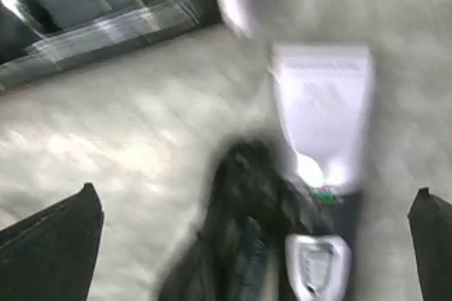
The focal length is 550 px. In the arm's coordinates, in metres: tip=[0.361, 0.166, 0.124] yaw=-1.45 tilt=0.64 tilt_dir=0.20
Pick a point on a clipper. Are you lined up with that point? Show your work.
Clipper: at (322, 81)
Spot straight below the gripper: (278, 124)
Error right in the image ≈ 0.020 m
Error up in the image ≈ 0.023 m
Image right, in the arm's axes = (cos(yaw), sin(yaw)) = (cos(-1.45), sin(-1.45)) = (0.121, -0.993)
Image up, in the arm's axes = (-sin(yaw), cos(yaw)) = (0.993, 0.121)
Move = error right × image right + error up × image up = 0.020 × (0.121, -0.993) + 0.023 × (0.993, 0.121) = (0.025, -0.017) m
Goal = tip + move = (0.361, 0.166) + (0.025, -0.017) = (0.386, 0.149) m
Distance to move = √(0.025² + (-0.017)²) = 0.030 m
Lined up (within 0.02 m)? 0.030 ≥ 0.02, so no
